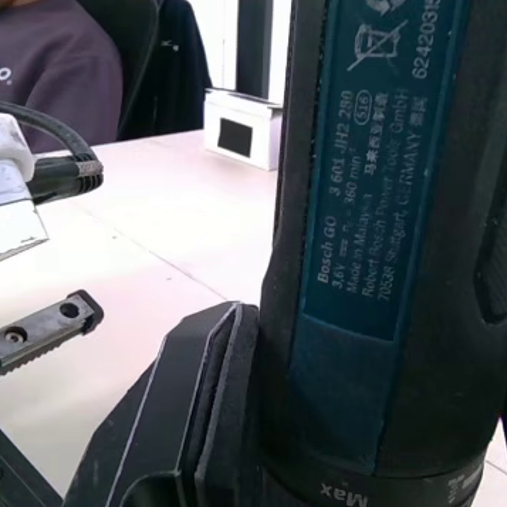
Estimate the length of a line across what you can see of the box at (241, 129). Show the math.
Actual size ≈ 7.0 cm
Opposite edges: (235, 157), (250, 97)
Size in pixels = √((250 − 235)² + (157 − 97)²) = 62 px
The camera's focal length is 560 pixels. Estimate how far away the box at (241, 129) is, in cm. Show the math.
Depth = focal length × actual size ÷ size in pixels = 560 × 7.0 ÷ 62 = 63.2 cm
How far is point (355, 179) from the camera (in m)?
0.06
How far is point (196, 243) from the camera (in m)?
0.46
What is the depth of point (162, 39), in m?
0.93
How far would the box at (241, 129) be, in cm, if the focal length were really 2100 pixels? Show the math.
Depth = focal length × actual size ÷ size in pixels = 2100 × 7.0 ÷ 62 = 237.1 cm
